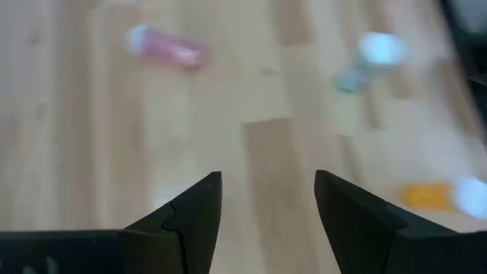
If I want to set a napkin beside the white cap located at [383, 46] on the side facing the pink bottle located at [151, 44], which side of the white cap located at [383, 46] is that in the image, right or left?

left

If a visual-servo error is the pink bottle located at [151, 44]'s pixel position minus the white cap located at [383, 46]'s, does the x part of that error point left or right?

left

